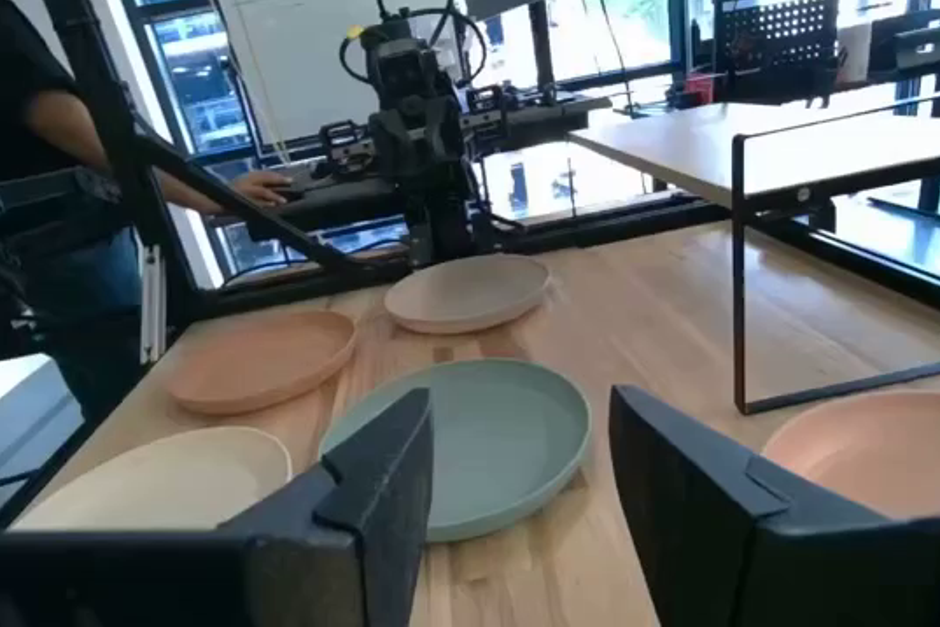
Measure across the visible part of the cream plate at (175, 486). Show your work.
Actual span ≈ 17.6 cm
Opposite edges: (36, 507), (289, 465)
Span in pixels = √((289 - 36)² + (507 - 465)²) = 256 px
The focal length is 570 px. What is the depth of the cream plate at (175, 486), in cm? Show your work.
Distance = focal length × actual span / span in pixels = 570 × 17.6 / 256 = 39.2 cm
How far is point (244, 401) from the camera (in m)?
0.488
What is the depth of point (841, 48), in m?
2.116
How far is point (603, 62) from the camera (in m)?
3.238
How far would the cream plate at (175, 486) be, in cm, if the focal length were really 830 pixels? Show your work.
Distance = focal length × actual span / span in pixels = 830 × 17.6 / 256 = 57.1 cm
